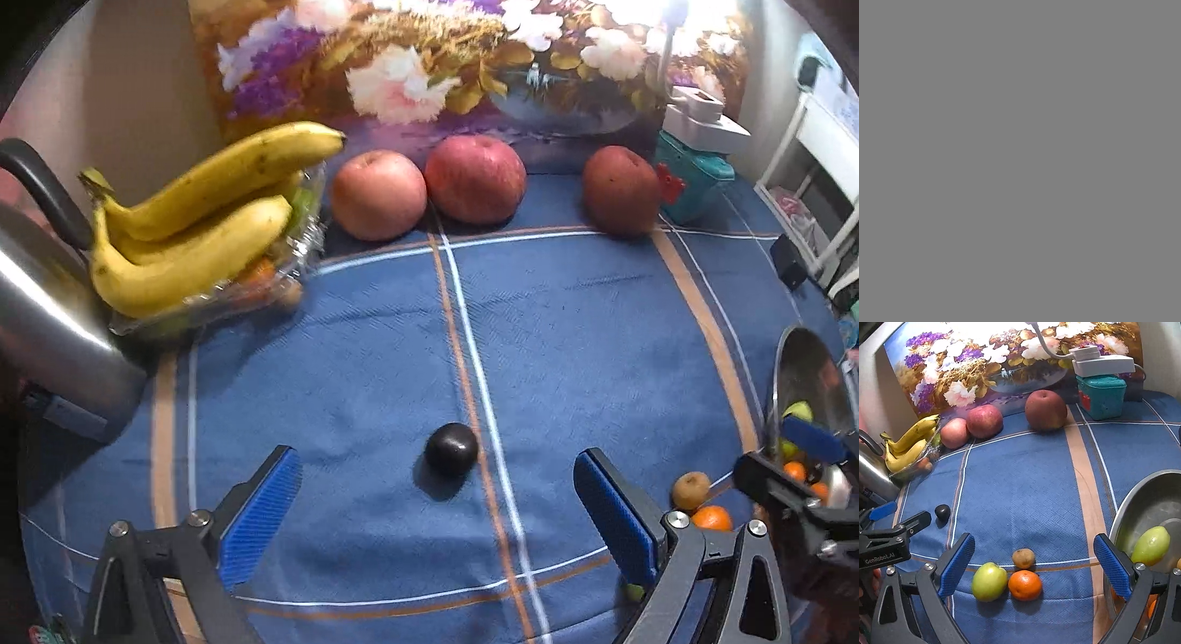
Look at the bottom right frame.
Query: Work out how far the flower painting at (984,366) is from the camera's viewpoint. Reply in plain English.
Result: That's 0.246 m.
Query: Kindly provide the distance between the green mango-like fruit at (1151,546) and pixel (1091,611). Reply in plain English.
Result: About 0.097 m.
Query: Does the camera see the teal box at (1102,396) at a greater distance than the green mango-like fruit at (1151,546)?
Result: yes
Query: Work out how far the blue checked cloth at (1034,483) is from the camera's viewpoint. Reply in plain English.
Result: I'd estimate 0.215 m.
